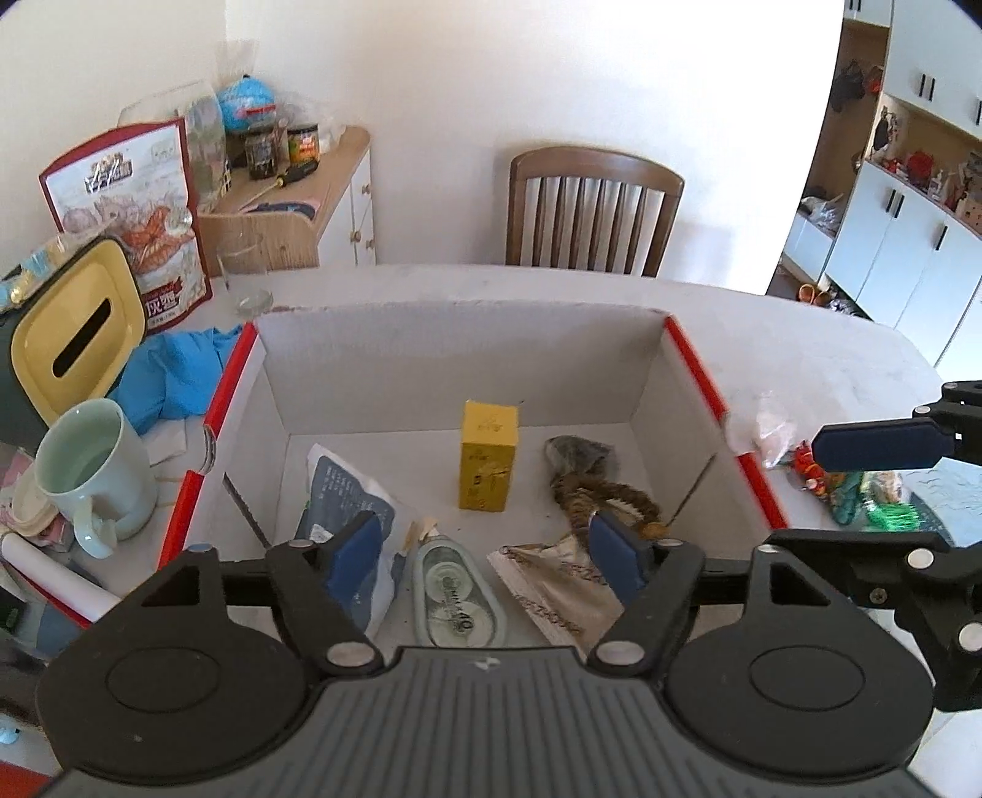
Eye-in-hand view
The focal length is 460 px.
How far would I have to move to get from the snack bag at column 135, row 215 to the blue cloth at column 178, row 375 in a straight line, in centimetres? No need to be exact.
Somewhere around 19 centimetres.

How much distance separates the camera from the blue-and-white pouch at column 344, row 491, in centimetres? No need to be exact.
The camera is 24 centimetres from the blue-and-white pouch at column 344, row 491.

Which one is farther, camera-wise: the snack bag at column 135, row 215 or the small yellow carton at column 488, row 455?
Looks like the snack bag.

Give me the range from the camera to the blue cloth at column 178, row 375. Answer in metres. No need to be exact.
I'd say 0.32 metres.

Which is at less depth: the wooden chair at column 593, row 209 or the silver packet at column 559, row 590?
Going with the silver packet.

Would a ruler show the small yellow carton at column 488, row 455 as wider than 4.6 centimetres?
No.

